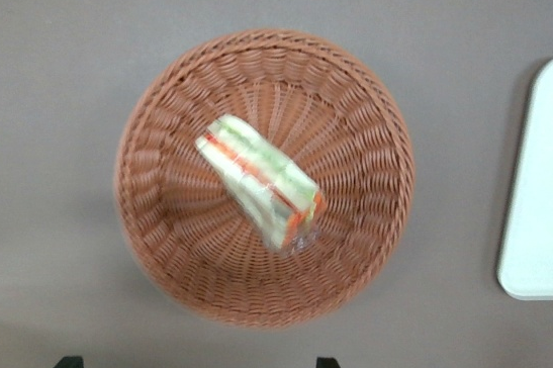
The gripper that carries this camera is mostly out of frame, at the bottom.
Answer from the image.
| end effector move to the basket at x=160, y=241 (L/R, U/D, F/B) | Left 0.064 meters, up 0.005 meters, forward 0.262 meters. |
| wrist cam up-down from the tool axis to the tray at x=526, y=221 | Up 0.023 meters. |
| left/right shift for the tray | Right 0.346 meters. |
| fingers to the tray forward along the gripper's axis | 0.282 meters. |
